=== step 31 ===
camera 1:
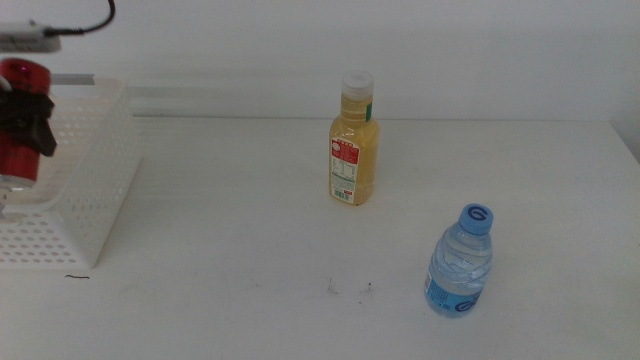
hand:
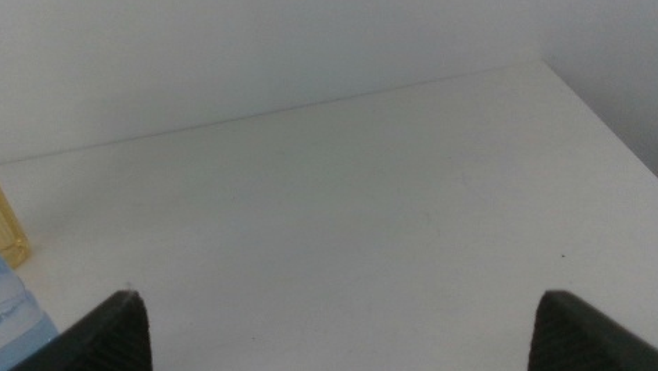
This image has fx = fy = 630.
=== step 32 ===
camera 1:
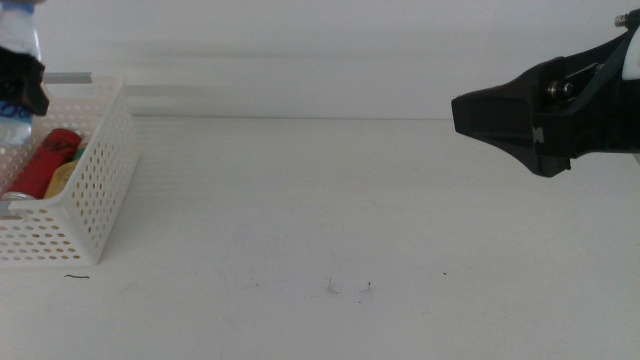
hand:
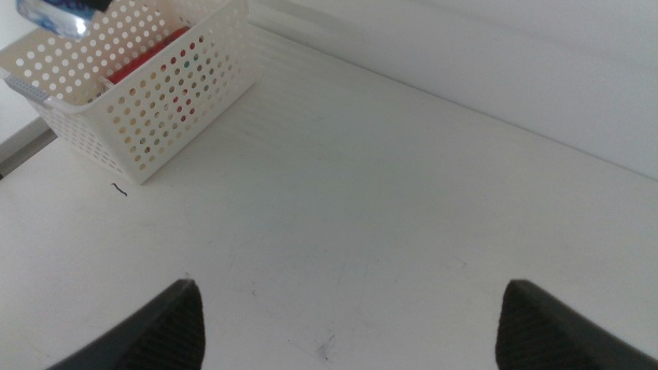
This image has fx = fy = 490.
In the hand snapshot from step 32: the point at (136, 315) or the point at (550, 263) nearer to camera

the point at (136, 315)

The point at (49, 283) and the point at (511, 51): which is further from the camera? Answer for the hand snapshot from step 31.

the point at (511, 51)

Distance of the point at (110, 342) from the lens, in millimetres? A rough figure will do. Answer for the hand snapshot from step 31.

around 97 millimeters

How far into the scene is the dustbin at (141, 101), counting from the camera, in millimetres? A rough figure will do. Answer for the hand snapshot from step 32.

around 543 millimeters

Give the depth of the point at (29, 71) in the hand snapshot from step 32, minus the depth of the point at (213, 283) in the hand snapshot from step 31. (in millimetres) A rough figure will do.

191 millimeters

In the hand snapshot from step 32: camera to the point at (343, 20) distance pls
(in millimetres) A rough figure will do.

around 683 millimeters

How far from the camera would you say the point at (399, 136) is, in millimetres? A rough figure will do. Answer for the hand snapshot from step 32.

around 627 millimeters

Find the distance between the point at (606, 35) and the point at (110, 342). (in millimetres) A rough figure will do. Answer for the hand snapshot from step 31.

around 633 millimeters

